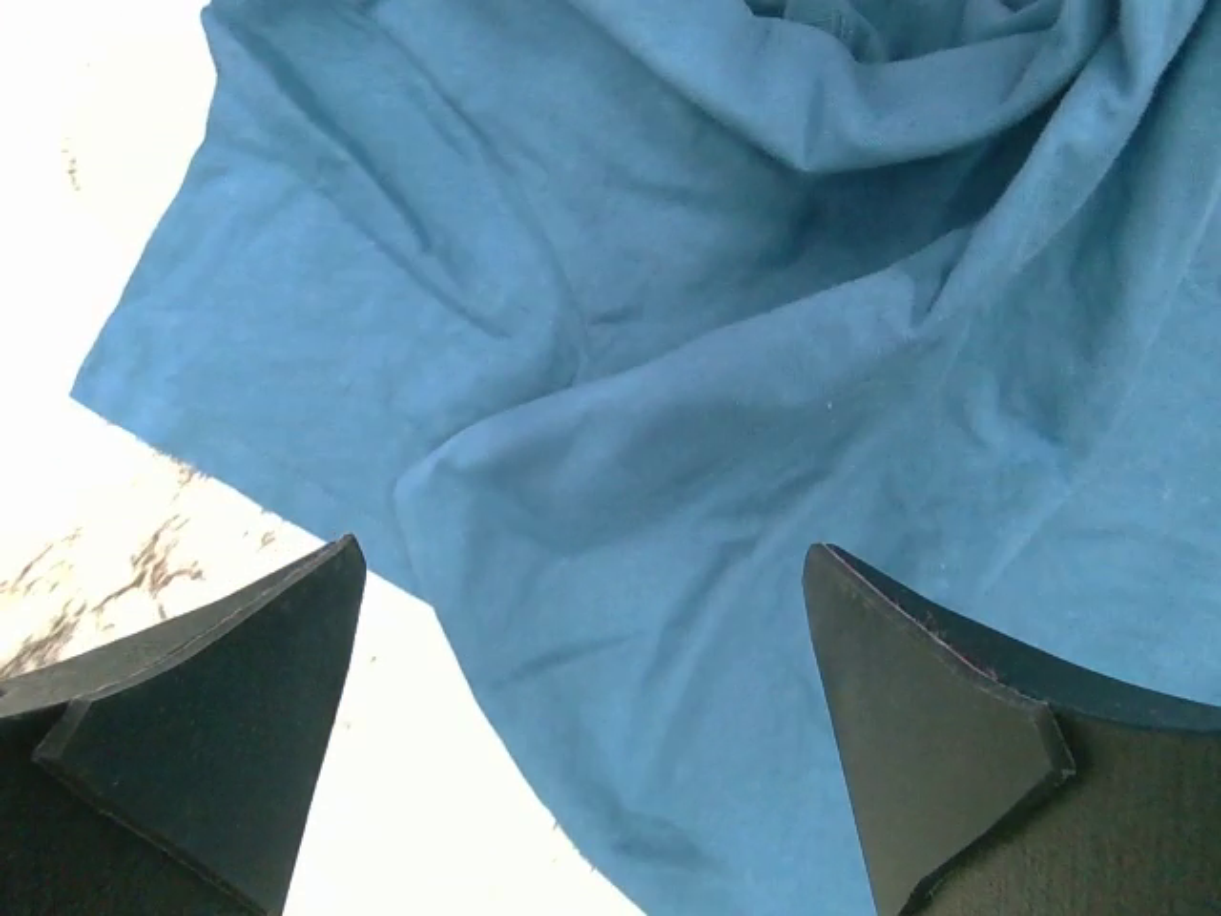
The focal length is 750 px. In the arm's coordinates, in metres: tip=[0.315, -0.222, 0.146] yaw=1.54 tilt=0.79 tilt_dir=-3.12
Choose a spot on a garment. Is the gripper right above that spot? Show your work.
Garment: pixel (600, 306)
Spot straight below the gripper: (614, 492)
Error right in the image ≈ -0.005 m
Error up in the image ≈ 0.067 m
Image right, in the arm's axes = (cos(yaw), sin(yaw)) = (cos(1.54), sin(1.54)) = (0.031, 1.000)
Image up, in the arm's axes = (-sin(yaw), cos(yaw)) = (-1.000, 0.031)
Move = error right × image right + error up × image up = -0.005 × (0.031, 1.000) + 0.067 × (-1.000, 0.031) = (-0.067, -0.003) m
Goal = tip + move = (0.315, -0.222) + (-0.067, -0.003) = (0.248, -0.225) m
Length of the move = √((-0.067)² + (-0.003)²) = 0.067 m
Lined up (within 0.02 m)? 0.067 ≥ 0.02, so no
